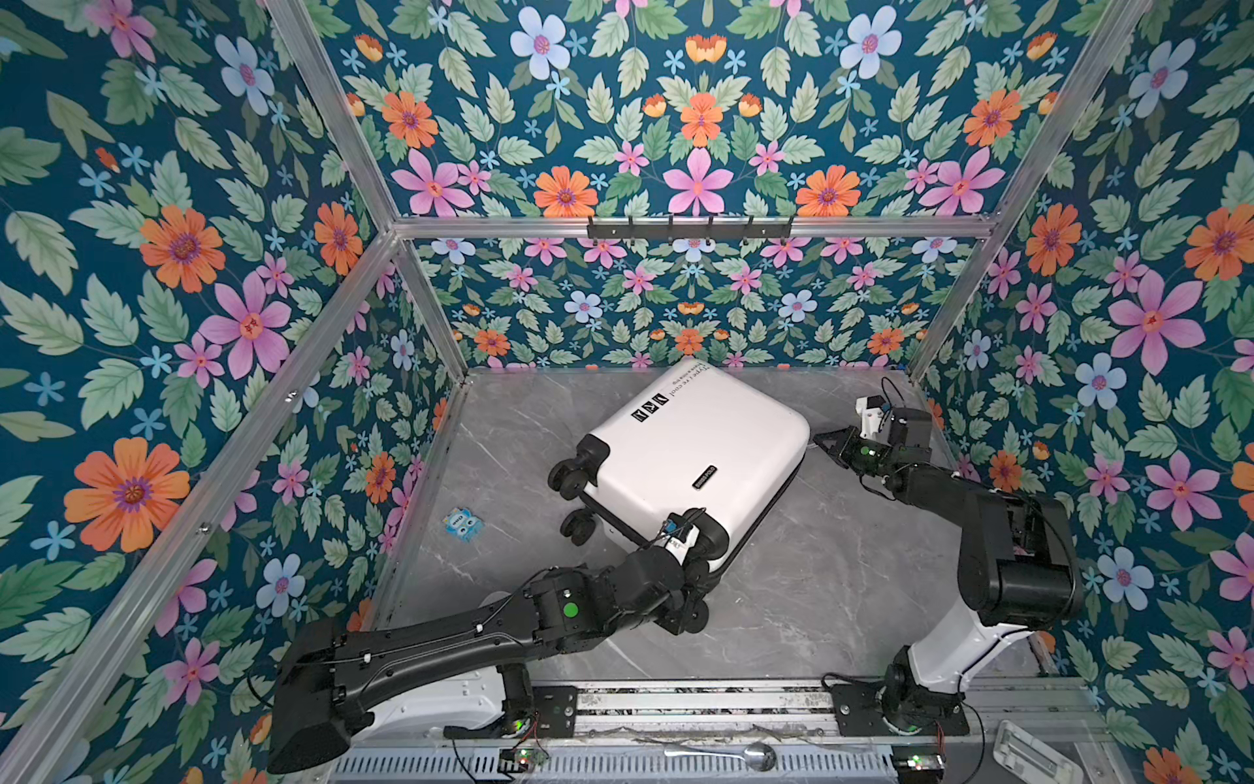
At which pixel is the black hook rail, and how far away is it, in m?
(620, 228), 0.929 m
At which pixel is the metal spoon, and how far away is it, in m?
(761, 756), 0.687 m
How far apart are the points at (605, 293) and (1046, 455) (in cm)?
92.1
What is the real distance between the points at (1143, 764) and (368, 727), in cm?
101.8
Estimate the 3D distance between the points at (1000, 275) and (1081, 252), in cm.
18.8
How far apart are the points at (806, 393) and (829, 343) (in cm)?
14.1
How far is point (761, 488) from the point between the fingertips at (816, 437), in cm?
23.8
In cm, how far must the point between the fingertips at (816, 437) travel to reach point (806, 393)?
25.0
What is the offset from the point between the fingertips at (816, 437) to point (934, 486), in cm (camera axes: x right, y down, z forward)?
6.6, 5.3, -30.6
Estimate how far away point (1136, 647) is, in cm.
69.4
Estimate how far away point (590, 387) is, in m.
1.191
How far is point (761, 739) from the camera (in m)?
0.730
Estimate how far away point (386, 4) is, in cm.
69.3
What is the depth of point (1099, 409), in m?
0.753
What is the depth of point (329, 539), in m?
0.810
